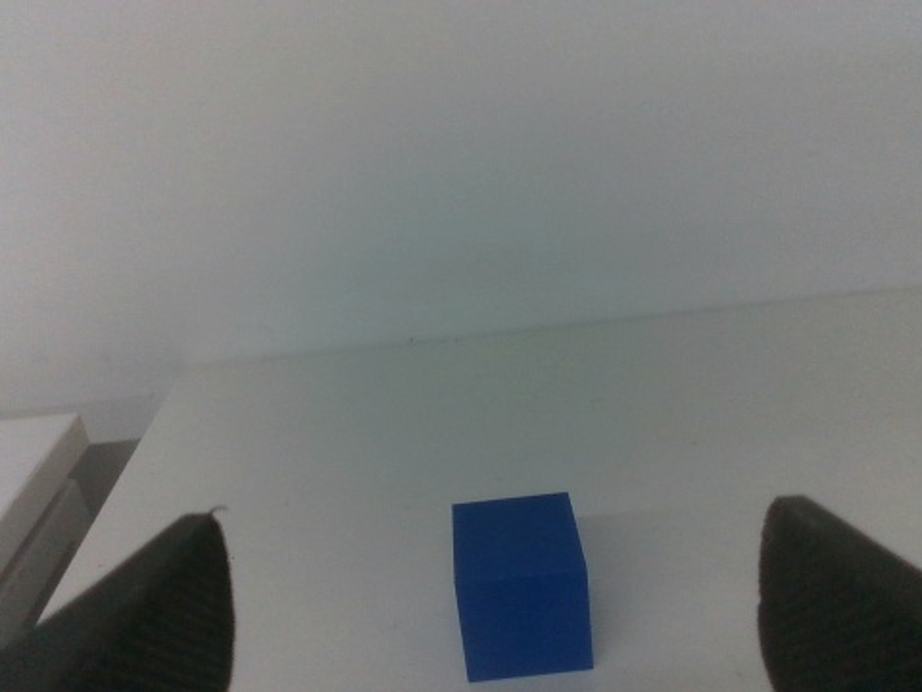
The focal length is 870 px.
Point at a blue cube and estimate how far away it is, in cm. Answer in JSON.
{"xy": [519, 564], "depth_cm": 32.3}
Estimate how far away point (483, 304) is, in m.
0.643
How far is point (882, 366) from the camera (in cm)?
53.9
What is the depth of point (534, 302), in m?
0.643
